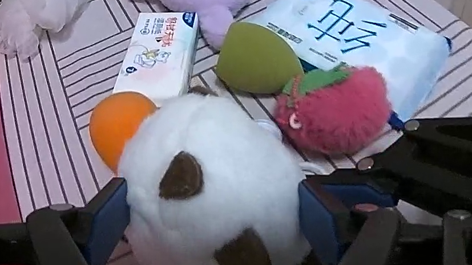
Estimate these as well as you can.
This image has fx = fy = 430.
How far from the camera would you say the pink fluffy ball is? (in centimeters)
About 18.6 centimeters.
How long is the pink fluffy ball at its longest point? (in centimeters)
About 5.4 centimeters.
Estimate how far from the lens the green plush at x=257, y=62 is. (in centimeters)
About 23.5 centimeters.
